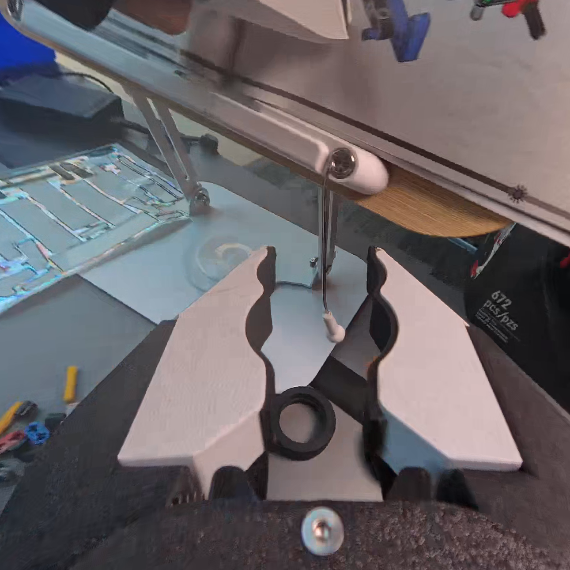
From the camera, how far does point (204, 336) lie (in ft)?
0.301

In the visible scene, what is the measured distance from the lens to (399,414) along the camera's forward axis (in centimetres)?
6.8

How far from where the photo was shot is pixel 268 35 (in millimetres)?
141

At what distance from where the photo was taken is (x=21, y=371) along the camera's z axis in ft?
0.783

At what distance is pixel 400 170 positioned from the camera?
0.475ft

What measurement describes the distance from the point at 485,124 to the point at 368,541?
0.436 ft

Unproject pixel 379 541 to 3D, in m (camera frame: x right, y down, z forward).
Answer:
(0.013, 0.035, 0.047)

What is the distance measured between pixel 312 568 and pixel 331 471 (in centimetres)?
18.7

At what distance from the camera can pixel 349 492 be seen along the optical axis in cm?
20.7

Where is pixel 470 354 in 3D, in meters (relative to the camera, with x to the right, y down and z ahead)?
(0.045, 0.017, 0.080)

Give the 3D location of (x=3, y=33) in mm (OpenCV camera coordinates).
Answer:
(-347, -316, 494)

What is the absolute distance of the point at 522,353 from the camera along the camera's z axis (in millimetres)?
275

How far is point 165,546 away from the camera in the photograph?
0.050 metres

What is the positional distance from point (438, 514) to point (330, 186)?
0.130m

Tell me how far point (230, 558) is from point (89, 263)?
0.290 meters

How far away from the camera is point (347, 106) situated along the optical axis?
137 mm
